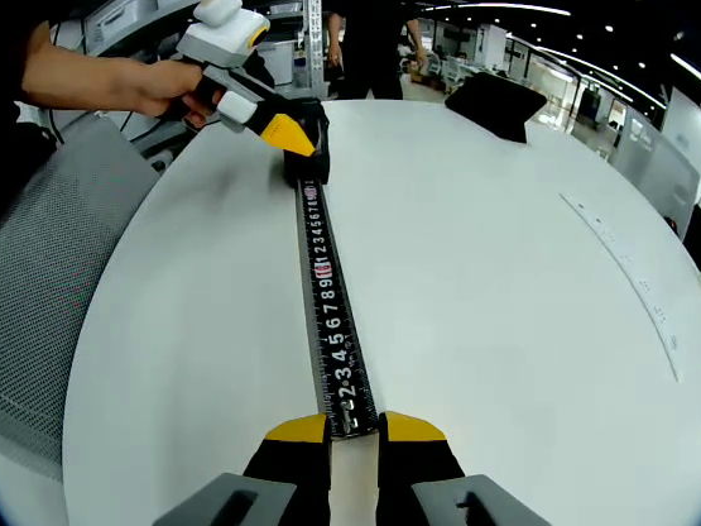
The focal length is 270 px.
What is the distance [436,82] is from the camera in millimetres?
3728

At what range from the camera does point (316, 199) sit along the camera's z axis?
229mm

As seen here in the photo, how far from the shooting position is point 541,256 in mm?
195

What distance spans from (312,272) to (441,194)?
0.513ft

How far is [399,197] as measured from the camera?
0.797ft

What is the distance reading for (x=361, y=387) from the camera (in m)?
0.113

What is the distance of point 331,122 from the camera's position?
0.409 m

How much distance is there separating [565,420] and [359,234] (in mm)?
204

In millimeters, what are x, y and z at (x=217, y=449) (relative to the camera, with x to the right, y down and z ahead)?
(-73, 98, 105)

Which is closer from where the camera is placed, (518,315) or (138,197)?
(518,315)

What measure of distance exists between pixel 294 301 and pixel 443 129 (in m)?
0.379

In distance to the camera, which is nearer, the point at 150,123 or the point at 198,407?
the point at 198,407

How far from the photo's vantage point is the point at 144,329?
0.153m

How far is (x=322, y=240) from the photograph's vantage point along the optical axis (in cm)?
19.4

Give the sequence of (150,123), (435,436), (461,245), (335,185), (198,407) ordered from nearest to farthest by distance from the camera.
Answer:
(435,436) → (198,407) → (461,245) → (335,185) → (150,123)

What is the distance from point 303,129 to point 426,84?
5.027 metres

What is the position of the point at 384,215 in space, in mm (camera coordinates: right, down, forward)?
(29, -41, 226)

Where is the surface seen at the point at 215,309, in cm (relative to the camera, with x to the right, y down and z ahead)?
(-9.3, 3.0, 16.6)

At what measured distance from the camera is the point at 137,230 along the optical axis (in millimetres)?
236

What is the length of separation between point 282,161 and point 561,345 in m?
0.338

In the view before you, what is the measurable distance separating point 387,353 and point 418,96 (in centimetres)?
406.1

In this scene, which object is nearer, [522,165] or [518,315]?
[518,315]

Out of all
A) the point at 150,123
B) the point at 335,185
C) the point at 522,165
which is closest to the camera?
the point at 335,185
